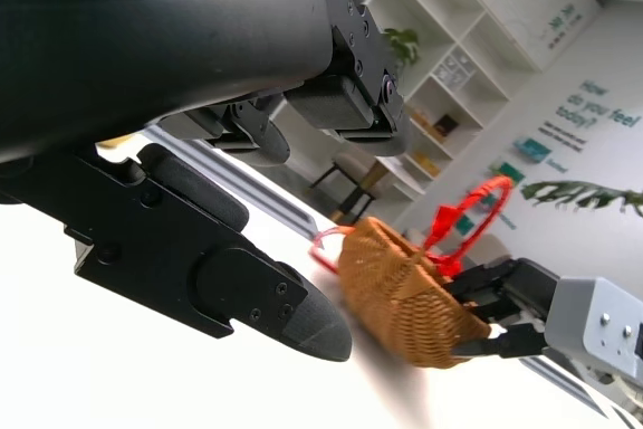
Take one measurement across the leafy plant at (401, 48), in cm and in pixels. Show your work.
Physical size ≈ 25.6 cm
Endpoints: (401, 31), (401, 63)
Size in the image = 63 - 31 = 32 px
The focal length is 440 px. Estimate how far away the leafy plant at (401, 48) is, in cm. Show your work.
Depth = focal length * physical size / size in the image = 440 * 25.6 / 32 = 352.0 cm
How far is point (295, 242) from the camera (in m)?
0.550
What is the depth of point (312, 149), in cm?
373.1
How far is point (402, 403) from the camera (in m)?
0.413
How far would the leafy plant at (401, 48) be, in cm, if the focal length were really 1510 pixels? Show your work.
Depth = focal length * physical size / size in the image = 1510 * 25.6 / 32 = 1208.0 cm
